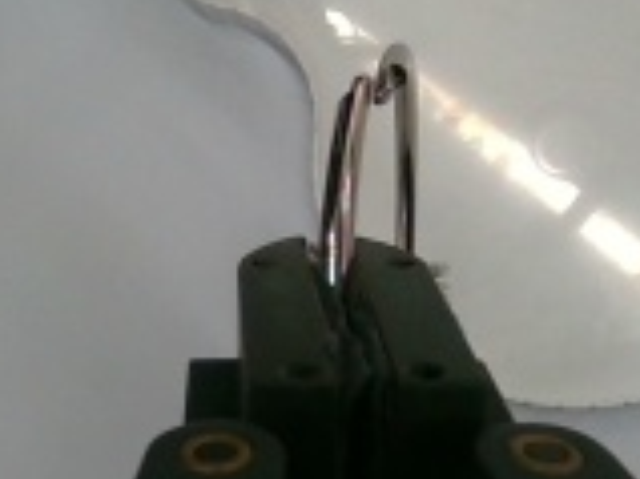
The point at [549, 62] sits 30.4 cm from the camera.
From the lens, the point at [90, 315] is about 33.8 cm away.
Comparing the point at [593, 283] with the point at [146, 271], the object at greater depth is the point at [146, 271].
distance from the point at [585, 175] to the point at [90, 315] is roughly 18.9 cm
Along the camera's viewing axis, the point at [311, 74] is 32.2 cm out.
